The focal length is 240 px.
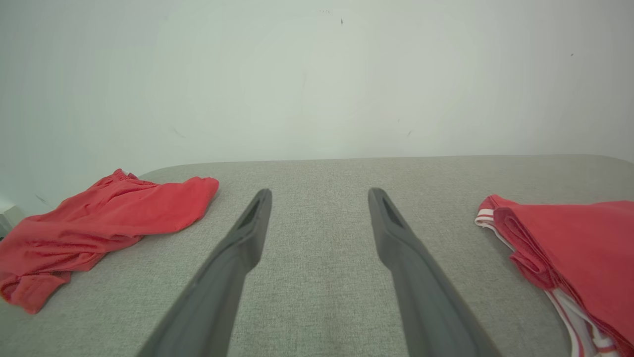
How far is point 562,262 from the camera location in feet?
0.643

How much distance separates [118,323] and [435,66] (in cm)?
68.2

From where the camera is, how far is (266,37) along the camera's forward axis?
500 millimetres

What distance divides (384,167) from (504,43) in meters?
0.437

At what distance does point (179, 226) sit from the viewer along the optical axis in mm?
281

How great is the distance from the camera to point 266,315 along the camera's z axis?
0.196m

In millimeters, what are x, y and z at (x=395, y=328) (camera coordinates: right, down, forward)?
(62, 109, 185)

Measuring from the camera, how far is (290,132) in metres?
0.598

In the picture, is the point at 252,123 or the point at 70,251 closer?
the point at 70,251

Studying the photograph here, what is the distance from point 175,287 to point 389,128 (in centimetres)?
55.4

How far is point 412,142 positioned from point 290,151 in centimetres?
31.8

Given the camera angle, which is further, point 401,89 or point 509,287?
point 401,89

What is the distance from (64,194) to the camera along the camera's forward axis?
0.650 meters

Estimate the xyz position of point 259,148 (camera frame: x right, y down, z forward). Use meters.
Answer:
(-0.146, -0.105, 0.613)

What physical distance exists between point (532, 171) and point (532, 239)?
27.0 cm

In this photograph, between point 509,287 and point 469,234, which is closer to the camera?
point 509,287

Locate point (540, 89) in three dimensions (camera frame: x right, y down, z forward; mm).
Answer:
(556, -251, 568)

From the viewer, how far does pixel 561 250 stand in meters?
0.202

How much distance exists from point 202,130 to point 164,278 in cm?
44.6

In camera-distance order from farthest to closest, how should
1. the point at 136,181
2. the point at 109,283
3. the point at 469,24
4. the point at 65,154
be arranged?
the point at 65,154, the point at 469,24, the point at 136,181, the point at 109,283

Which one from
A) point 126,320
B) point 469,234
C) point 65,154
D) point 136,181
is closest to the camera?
point 126,320

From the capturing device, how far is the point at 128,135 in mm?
583

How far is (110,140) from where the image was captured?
586 millimetres
